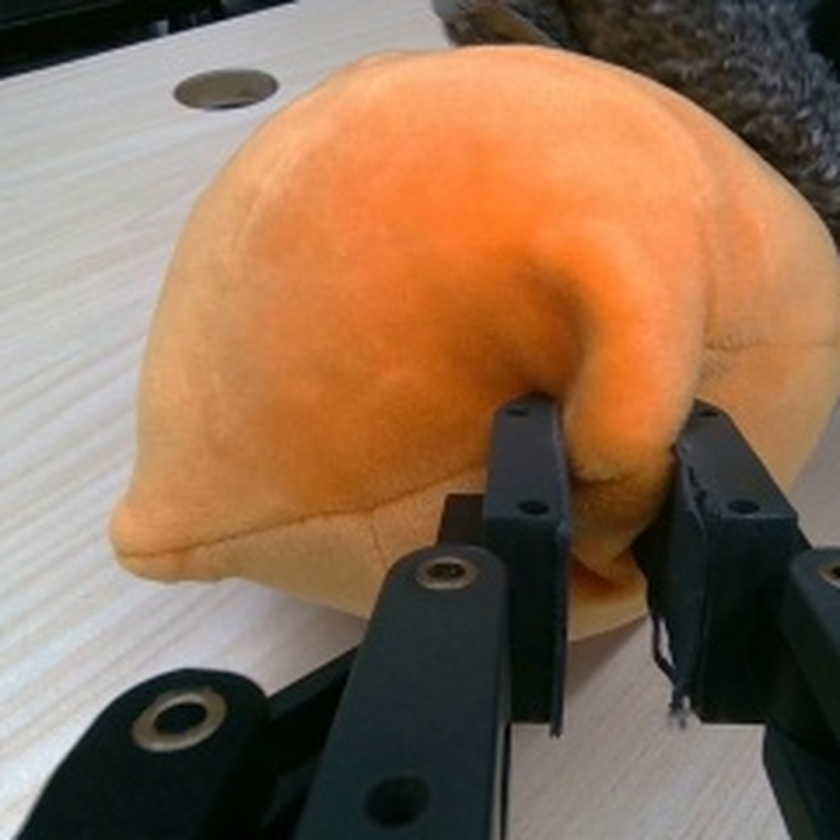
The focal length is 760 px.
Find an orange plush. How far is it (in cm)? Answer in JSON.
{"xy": [491, 232], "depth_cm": 9.3}
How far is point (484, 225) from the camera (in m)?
0.093
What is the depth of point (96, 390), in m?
0.224
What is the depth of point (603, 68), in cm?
11.7
